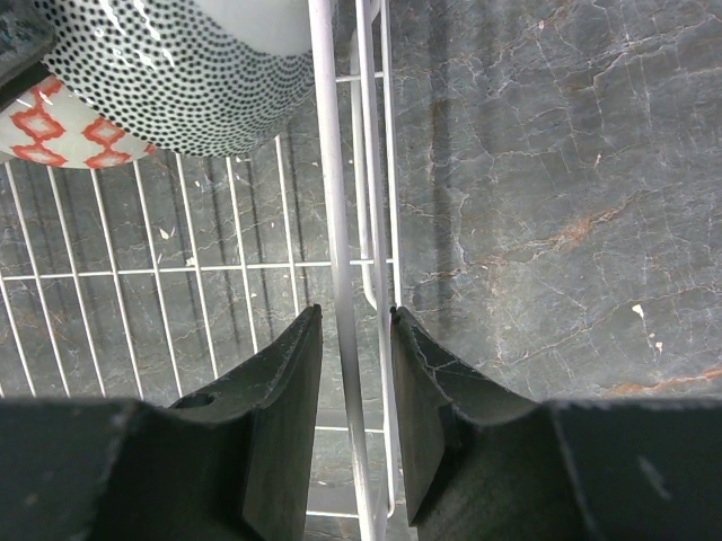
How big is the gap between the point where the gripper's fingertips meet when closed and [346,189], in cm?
12.1

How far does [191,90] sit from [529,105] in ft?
0.554

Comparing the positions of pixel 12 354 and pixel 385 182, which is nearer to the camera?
pixel 385 182

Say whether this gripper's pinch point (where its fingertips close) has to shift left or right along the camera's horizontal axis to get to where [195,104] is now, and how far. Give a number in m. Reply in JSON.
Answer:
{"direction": "left", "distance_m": 0.049}

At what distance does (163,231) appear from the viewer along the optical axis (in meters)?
0.283

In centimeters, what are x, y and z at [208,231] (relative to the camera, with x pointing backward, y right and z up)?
(-27.7, -9.6, 2.5)

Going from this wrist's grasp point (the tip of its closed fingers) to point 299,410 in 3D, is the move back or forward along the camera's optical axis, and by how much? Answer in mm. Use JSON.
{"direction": "back", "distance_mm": 64}

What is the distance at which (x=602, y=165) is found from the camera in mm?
225

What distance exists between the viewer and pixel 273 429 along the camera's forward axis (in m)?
0.064

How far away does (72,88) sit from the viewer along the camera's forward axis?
12.6 centimetres

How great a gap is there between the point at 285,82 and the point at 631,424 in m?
0.143

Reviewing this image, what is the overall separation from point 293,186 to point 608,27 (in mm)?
179

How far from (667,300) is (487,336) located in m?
0.097

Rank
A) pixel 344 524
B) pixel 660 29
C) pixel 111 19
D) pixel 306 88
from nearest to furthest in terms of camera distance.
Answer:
pixel 111 19 < pixel 306 88 < pixel 660 29 < pixel 344 524

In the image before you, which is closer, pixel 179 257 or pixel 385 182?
pixel 385 182

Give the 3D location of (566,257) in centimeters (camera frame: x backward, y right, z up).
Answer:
(-24.0, 11.3, 0.8)

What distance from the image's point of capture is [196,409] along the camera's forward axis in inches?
2.64

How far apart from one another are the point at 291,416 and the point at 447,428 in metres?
0.035

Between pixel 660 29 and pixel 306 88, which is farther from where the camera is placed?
pixel 660 29

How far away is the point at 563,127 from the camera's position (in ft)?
0.733

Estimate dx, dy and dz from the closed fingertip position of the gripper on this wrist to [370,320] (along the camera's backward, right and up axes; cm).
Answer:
(-12.3, 0.8, -1.3)

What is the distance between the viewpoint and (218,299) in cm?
28.9

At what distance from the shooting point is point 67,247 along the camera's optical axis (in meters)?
0.298

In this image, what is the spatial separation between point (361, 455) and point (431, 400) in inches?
3.17

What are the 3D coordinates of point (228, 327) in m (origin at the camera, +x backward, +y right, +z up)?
(-0.293, -0.088, -0.037)

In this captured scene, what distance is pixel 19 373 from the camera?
0.340 meters

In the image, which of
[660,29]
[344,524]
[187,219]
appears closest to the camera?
[660,29]
